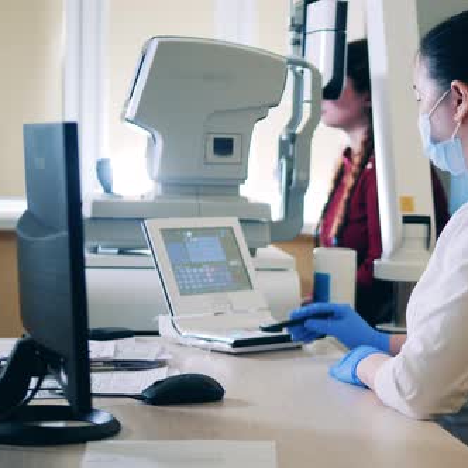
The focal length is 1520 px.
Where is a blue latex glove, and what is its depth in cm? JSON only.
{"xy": [337, 327], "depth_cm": 247.1}
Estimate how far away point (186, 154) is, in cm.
283.4
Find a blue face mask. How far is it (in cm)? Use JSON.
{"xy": [441, 148], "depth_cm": 240.5}
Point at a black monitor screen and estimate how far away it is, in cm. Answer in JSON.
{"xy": [55, 257], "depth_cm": 184.4}
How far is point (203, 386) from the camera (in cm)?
209.3
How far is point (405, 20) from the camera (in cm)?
304.3
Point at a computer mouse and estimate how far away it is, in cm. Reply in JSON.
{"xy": [183, 389], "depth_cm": 207.6}
